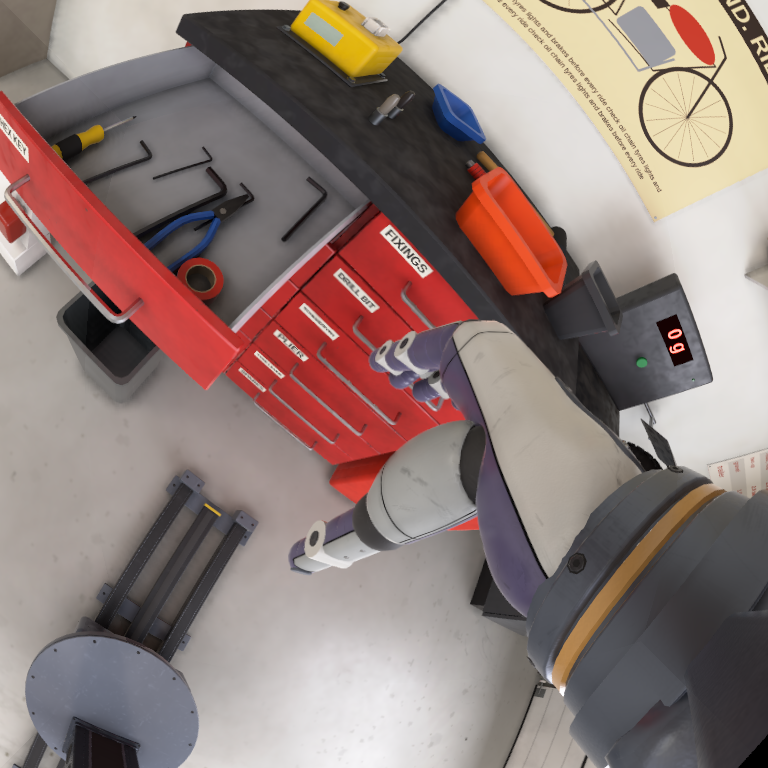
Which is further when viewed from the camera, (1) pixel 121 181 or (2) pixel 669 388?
(2) pixel 669 388

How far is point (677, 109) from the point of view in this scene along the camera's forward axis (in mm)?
517

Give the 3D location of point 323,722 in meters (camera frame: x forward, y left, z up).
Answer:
(1.003, 0.224, -1.253)

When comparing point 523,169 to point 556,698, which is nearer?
point 523,169

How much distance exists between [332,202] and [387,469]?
620 mm

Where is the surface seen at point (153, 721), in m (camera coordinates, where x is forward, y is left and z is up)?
(0.538, 0.559, -0.819)

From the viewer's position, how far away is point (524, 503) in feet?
0.242

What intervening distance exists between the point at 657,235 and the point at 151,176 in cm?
111.1

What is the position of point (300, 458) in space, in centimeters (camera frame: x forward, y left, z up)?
(131.7, 29.8, -26.6)

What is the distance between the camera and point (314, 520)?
1.276m

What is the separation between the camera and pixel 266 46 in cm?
41.4

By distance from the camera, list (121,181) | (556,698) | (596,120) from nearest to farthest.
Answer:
(121,181), (596,120), (556,698)

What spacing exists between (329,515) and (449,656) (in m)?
0.942

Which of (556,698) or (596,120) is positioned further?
(556,698)

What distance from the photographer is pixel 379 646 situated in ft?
4.122

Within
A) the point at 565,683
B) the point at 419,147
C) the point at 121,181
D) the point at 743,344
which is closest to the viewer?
the point at 565,683

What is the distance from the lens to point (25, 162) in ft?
0.791

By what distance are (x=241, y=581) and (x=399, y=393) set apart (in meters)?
0.810

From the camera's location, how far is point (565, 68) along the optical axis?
1.906 ft

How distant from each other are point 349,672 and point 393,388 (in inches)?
44.53

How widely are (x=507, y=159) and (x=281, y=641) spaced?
1.601 metres

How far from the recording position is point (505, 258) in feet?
1.792

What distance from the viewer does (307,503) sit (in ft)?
4.202
